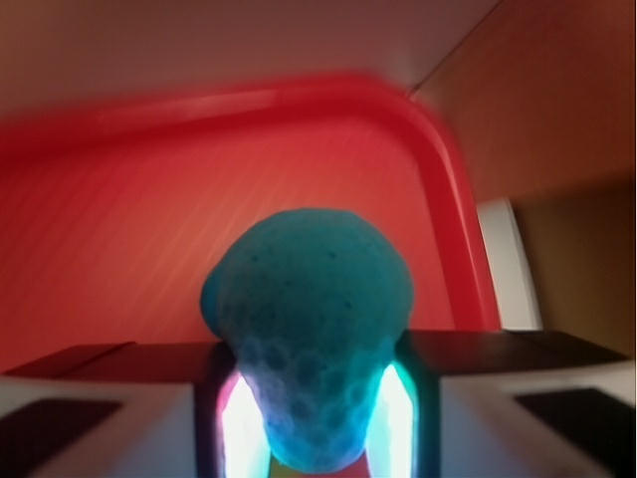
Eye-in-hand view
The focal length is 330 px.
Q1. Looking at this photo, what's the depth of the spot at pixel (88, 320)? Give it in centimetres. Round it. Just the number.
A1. 13

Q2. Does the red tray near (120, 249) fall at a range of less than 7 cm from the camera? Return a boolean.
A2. False

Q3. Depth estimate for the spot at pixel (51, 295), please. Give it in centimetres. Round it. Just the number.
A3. 13

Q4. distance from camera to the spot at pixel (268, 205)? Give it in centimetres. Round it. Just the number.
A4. 15

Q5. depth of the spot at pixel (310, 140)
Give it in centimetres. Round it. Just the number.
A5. 15

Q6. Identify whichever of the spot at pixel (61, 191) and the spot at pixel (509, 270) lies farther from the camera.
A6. spot at pixel (509, 270)

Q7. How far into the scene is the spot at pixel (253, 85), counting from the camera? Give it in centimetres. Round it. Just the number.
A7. 13

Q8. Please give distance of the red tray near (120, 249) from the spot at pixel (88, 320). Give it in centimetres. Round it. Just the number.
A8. 3

